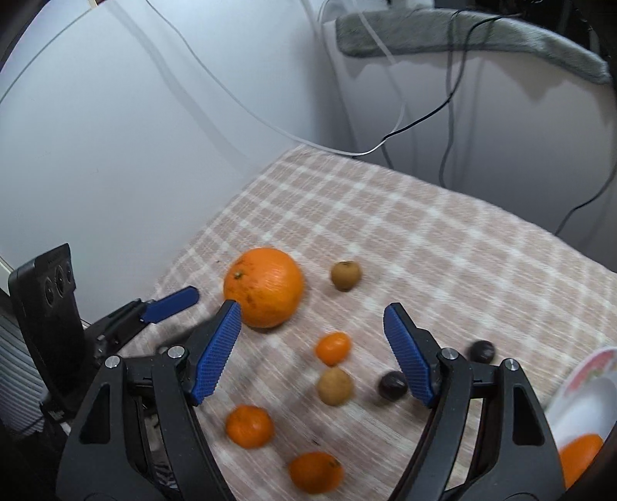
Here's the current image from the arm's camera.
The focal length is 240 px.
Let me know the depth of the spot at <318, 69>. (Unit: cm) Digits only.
35.1

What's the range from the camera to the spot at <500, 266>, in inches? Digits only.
6.4

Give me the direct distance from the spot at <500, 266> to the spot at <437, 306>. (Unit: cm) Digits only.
7.5

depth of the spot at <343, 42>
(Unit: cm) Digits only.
28.4

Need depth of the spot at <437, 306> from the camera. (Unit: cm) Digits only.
16.9

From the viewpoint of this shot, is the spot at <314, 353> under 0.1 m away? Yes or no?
no

